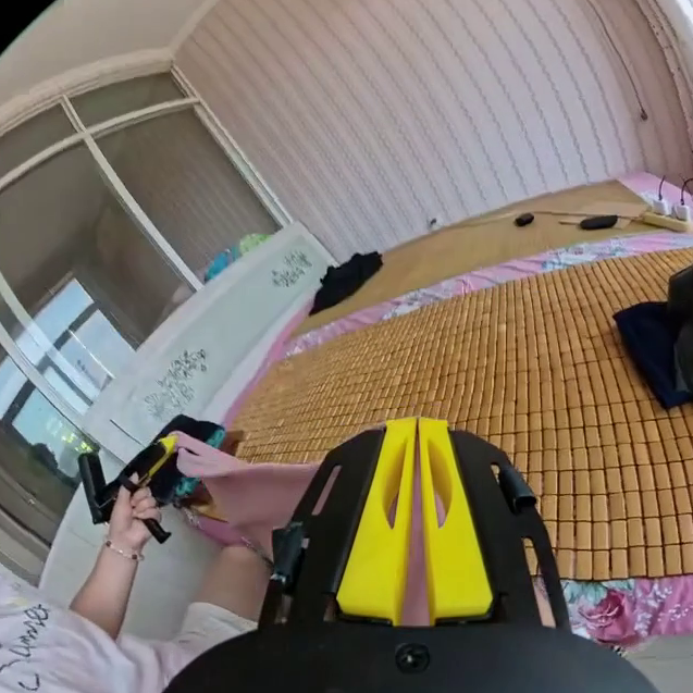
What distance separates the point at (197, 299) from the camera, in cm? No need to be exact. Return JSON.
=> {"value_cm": 167}
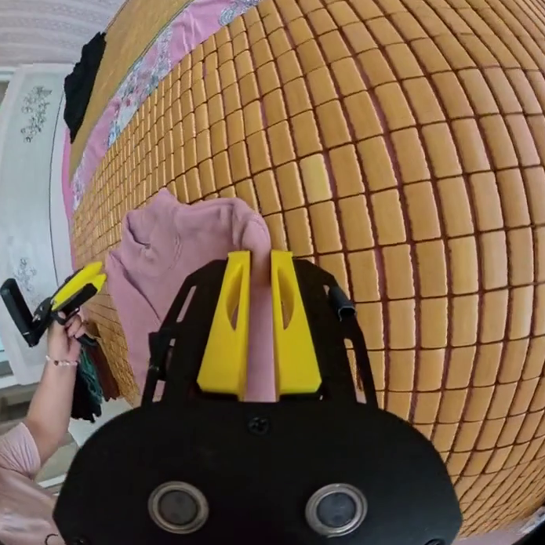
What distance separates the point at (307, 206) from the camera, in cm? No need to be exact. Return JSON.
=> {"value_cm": 19}
